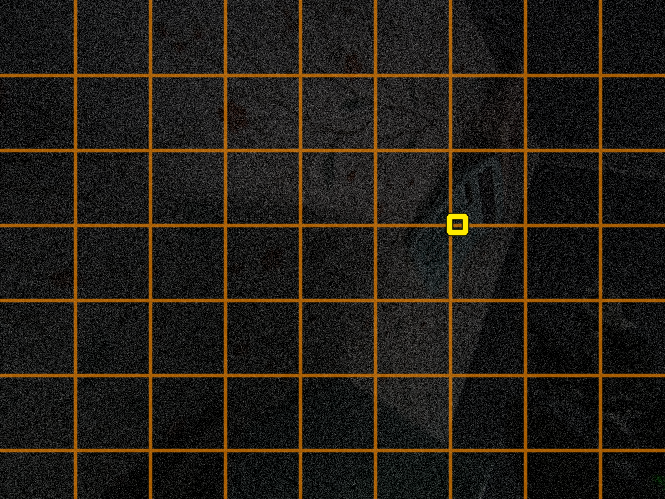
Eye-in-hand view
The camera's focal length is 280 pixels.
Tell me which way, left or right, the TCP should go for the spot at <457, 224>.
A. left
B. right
B.

